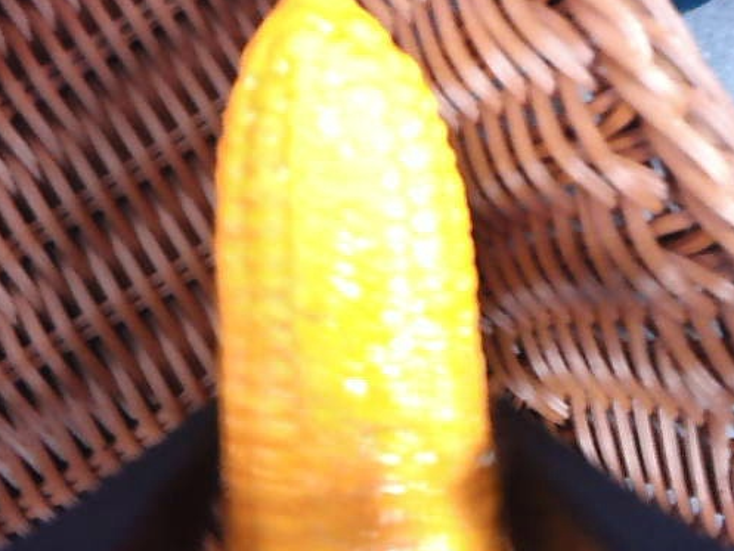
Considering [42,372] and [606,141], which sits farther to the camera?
[42,372]

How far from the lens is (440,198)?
0.099 metres

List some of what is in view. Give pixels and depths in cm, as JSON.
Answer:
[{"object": "brown wicker basket", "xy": [53, 272], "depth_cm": 13.9}, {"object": "orange-yellow corn", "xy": [347, 315], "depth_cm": 9.1}]

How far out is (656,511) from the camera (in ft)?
0.276

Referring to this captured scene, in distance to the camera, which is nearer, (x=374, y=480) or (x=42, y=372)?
(x=374, y=480)

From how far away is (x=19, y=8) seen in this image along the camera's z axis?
13.5cm

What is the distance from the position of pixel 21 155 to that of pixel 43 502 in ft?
0.238

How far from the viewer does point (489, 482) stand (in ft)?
0.322

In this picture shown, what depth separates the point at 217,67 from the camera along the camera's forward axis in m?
0.140

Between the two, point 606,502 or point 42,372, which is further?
point 42,372

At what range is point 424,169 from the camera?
9.8 centimetres

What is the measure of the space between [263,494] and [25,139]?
92 millimetres

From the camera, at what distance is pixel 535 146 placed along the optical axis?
0.355 ft

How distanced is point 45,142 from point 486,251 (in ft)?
0.304

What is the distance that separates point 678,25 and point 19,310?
131 millimetres

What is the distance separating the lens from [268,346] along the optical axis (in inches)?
3.66

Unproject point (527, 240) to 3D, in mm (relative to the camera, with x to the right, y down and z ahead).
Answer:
(29, -6, 121)

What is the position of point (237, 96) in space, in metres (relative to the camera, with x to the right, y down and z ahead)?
(-0.020, -0.027, 0.100)
